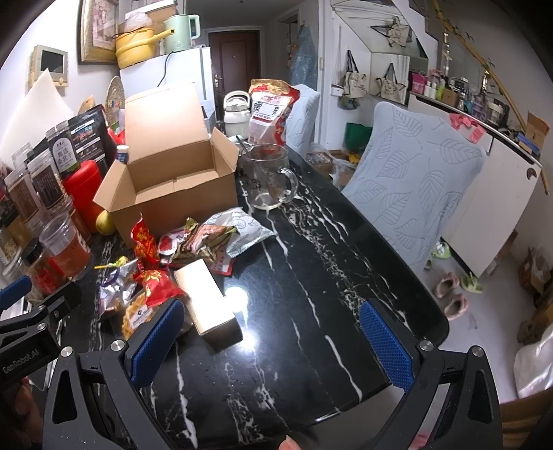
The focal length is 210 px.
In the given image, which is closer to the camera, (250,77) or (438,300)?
(438,300)

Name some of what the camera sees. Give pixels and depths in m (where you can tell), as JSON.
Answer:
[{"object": "gold box", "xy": [207, 301], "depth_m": 0.226}, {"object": "glass mug", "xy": [268, 180]}, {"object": "cashew bag", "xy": [271, 110], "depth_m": 0.457}]

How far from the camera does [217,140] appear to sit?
1.468ft

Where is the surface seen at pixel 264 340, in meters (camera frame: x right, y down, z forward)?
(-0.009, 0.122, 0.229)

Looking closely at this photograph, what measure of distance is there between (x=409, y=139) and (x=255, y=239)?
0.618 metres

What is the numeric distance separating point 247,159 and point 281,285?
0.208 metres

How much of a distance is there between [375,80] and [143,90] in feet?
7.369

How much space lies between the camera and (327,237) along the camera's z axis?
355 mm

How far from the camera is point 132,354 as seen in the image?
5.9 cm

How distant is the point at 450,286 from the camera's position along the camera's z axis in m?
1.038

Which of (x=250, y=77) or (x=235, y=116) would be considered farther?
(x=250, y=77)

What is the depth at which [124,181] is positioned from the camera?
0.390m

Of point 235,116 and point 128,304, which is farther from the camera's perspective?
point 235,116

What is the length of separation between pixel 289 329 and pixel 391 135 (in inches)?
27.44

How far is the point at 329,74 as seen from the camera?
5.100ft

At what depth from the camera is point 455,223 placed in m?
1.128

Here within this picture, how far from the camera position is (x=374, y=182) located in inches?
26.43

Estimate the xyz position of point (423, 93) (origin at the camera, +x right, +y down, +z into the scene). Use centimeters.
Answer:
(115.9, -109.8, 104.4)
